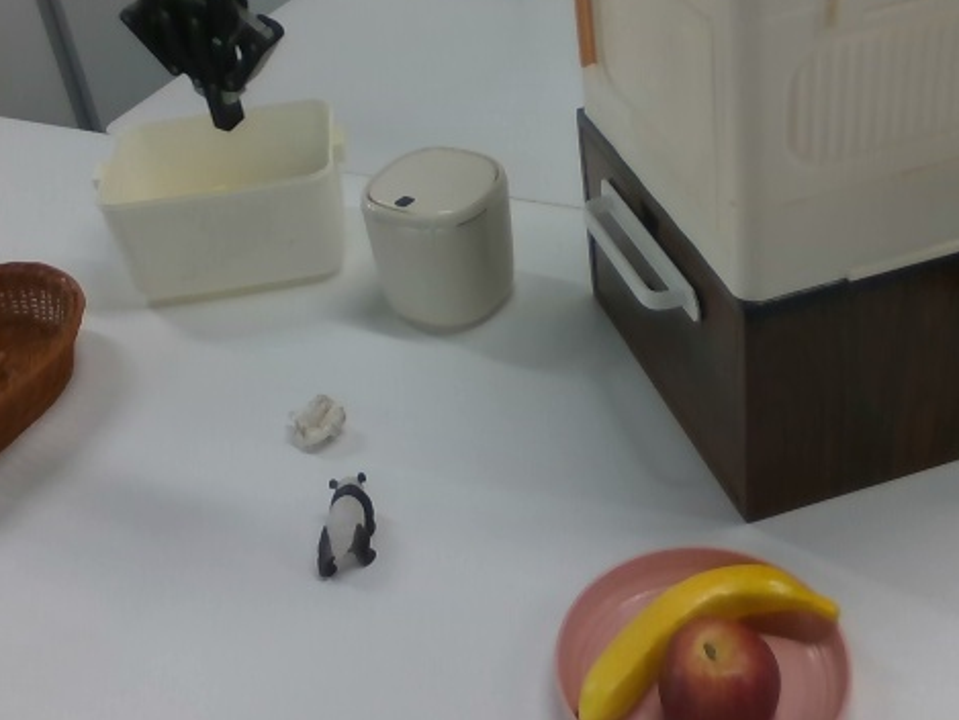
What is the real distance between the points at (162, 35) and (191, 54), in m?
0.03
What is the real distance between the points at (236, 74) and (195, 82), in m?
0.04
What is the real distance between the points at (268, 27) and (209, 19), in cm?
4.0
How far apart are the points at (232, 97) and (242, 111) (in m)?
0.02
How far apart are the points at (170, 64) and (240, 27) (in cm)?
7.9
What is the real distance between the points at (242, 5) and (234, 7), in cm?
1.3
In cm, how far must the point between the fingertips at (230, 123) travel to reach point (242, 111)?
1.8
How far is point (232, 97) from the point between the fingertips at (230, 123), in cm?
3.3
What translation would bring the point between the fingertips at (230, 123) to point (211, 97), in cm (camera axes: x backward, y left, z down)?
2.8, 0.8, -1.6
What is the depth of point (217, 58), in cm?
86.9
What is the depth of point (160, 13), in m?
0.85
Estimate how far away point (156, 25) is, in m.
0.89
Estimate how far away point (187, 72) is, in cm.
89.9
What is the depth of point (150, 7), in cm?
86.5
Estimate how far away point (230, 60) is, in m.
0.89
